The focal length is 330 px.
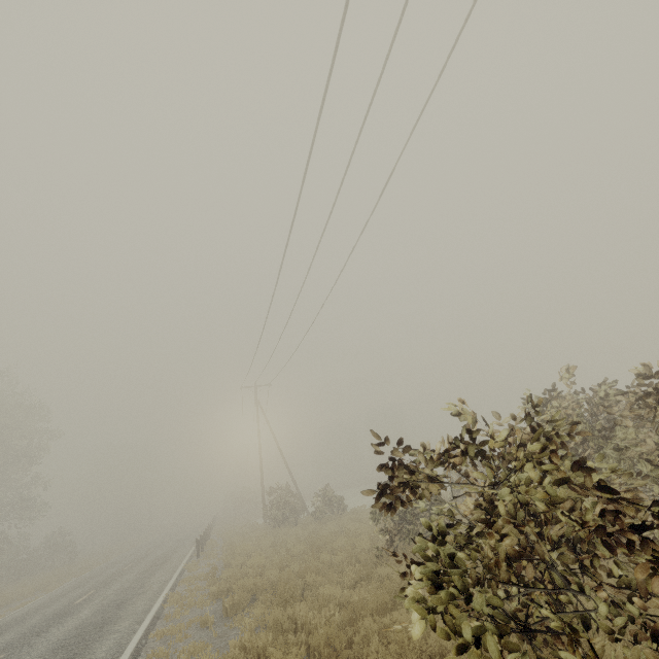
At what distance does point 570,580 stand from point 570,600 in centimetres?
30

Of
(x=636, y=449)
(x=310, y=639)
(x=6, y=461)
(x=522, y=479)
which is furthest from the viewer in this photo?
(x=6, y=461)

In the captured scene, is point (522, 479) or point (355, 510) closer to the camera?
point (522, 479)

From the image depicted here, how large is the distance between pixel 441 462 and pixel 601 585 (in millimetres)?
1796

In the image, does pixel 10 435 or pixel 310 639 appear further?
pixel 10 435

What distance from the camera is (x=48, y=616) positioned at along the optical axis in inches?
482

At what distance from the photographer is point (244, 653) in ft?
20.8

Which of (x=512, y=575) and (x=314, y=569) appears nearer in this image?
(x=512, y=575)

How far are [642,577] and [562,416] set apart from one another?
510cm

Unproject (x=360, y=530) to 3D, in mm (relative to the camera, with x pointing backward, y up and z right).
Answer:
(-13641, -8334, 1300)

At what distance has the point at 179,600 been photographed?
11.1 m

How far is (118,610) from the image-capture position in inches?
433

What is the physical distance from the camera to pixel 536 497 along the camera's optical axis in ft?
8.29

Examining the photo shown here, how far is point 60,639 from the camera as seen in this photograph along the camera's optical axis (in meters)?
9.13

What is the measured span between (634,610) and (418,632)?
5.63 feet

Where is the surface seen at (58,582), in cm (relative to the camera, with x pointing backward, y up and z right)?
(-2317, -1778, -1908)

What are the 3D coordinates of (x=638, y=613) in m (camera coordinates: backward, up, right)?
(-2.54, -2.19, 2.38)

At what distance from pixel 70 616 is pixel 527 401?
1652 centimetres

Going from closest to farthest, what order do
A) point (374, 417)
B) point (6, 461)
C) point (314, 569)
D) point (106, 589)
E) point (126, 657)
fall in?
point (126, 657) < point (314, 569) < point (106, 589) < point (6, 461) < point (374, 417)

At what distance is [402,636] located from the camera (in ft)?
16.0

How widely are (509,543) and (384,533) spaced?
27.8 feet
